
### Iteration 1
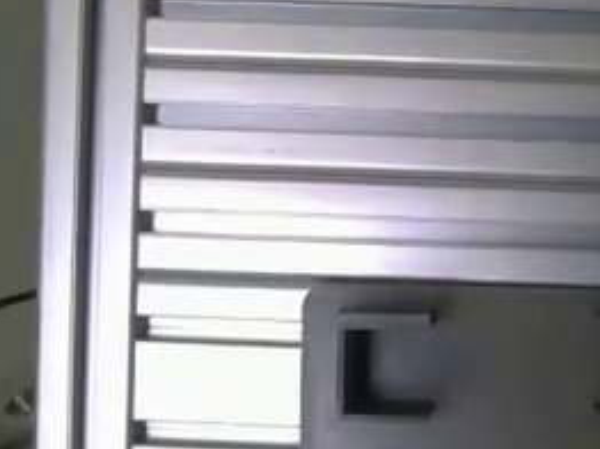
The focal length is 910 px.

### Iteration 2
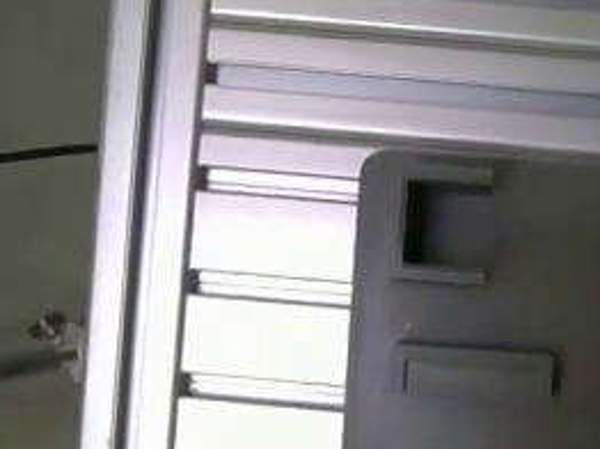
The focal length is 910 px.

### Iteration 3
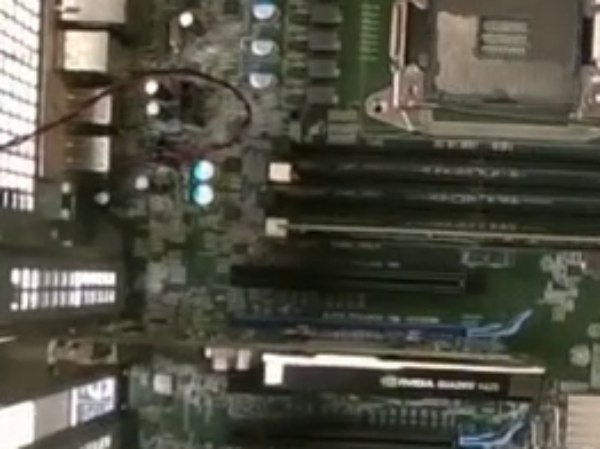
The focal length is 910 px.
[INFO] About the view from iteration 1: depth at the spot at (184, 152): 35.2 centimeters
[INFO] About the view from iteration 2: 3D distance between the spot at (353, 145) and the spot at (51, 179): 95.3 centimeters
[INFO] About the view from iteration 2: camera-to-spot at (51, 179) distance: 124.0 centimeters
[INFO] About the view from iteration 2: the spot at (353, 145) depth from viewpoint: 34.9 centimeters
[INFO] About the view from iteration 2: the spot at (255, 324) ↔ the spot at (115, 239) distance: 6.2 centimeters
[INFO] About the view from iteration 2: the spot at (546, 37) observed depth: 34.1 centimeters
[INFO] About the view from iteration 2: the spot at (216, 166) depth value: 35.8 centimeters
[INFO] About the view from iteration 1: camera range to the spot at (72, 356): 35.1 centimeters
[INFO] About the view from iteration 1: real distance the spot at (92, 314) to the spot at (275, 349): 7.2 centimeters
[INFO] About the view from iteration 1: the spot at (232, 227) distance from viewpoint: 34.8 centimeters
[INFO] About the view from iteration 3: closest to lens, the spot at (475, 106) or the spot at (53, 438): The spot at (53, 438)
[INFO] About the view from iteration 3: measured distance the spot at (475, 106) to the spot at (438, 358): 11.5 centimeters
